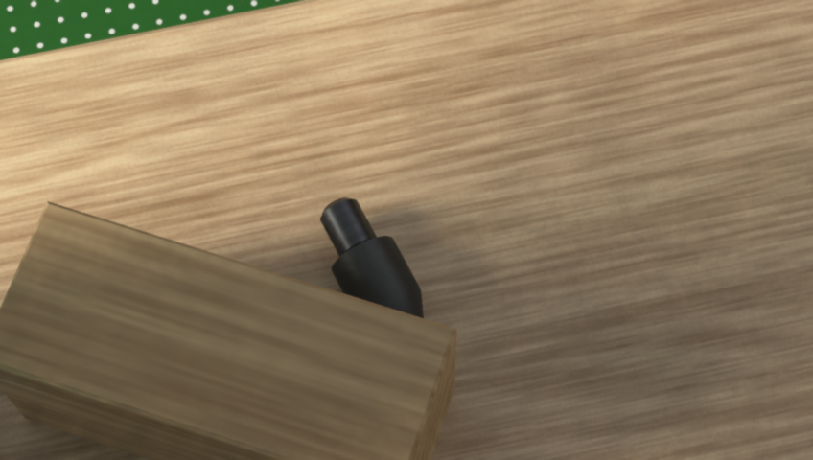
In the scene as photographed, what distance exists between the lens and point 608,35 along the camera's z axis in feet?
1.408

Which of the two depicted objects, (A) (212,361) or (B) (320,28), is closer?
(A) (212,361)

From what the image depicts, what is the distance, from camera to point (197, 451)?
1.194 ft

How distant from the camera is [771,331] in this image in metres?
0.400

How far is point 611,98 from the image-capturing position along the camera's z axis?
423mm

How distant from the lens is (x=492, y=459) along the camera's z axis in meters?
0.390

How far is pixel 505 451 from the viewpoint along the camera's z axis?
1.282 ft

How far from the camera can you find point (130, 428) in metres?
0.365

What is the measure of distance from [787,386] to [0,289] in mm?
185

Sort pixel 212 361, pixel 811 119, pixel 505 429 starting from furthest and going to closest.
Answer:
pixel 811 119 → pixel 505 429 → pixel 212 361

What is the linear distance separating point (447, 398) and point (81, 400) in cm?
8.1

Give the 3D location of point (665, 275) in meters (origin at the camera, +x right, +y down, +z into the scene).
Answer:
(0.061, 0.011, 0.406)

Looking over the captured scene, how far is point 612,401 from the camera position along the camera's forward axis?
1.295 ft

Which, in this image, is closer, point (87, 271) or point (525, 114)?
point (87, 271)

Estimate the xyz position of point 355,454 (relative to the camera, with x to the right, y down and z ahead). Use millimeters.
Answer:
(-10, 45, 343)

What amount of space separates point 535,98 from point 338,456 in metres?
0.120

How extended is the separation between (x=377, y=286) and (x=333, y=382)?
1.76 inches

